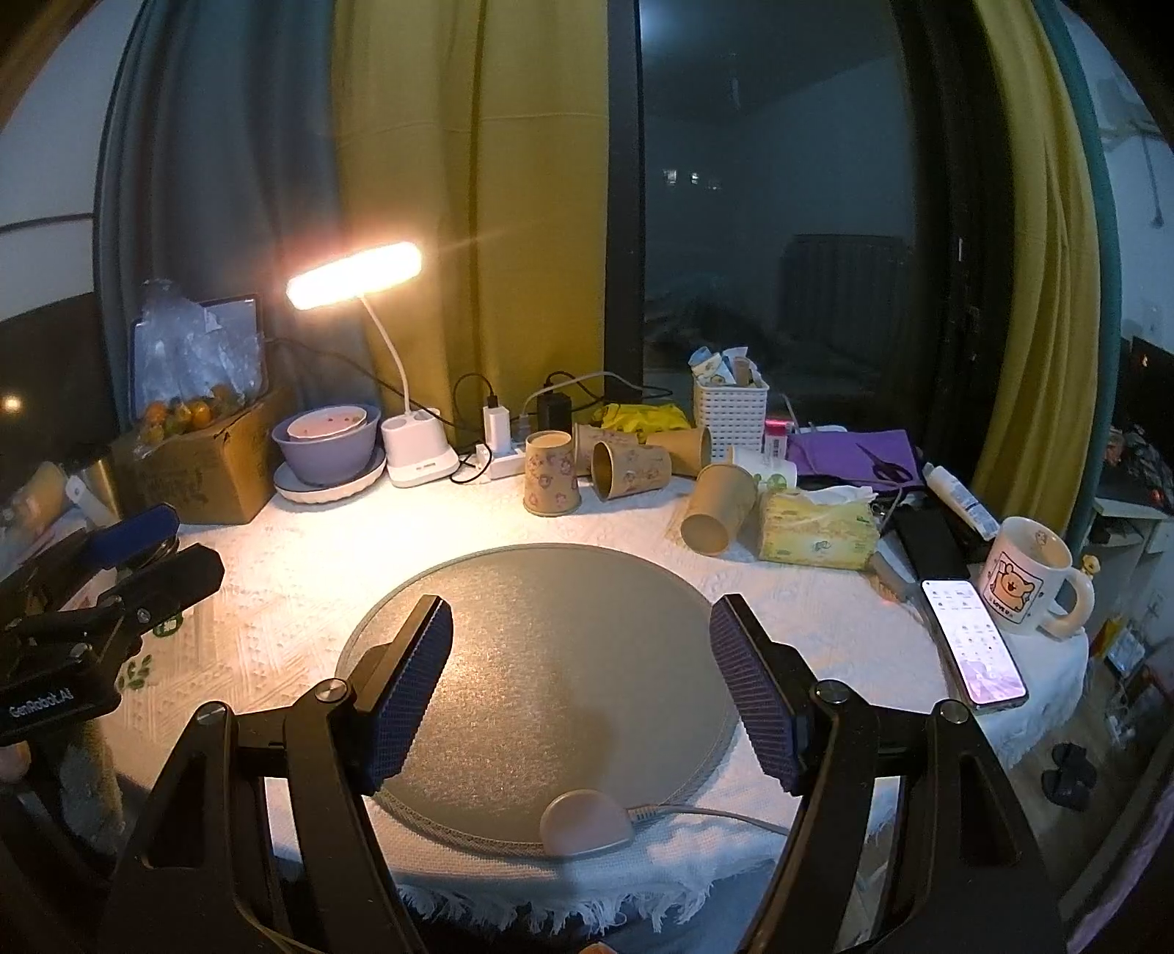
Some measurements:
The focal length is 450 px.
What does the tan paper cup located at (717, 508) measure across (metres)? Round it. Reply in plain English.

The tan paper cup located at (717, 508) measures 0.06 metres across.

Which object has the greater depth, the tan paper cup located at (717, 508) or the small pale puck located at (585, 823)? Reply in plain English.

Measured from the camera, the farther of the tan paper cup located at (717, 508) and the small pale puck located at (585, 823) is the tan paper cup.

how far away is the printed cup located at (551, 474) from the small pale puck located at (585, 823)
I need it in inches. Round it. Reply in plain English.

The Euclidean distance from the small pale puck located at (585, 823) to the printed cup located at (551, 474) measures 15 inches.

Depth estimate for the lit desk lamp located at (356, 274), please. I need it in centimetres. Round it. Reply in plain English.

Looking through the camera, the lit desk lamp located at (356, 274) is about 41 centimetres away.

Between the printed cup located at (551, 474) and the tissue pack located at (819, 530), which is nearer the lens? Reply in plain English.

In the comparison between the tissue pack located at (819, 530) and the printed cup located at (551, 474), the closer to the camera is the tissue pack.

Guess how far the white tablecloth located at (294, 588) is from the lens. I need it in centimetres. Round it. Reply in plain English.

Looking through the camera, the white tablecloth located at (294, 588) is about 38 centimetres away.

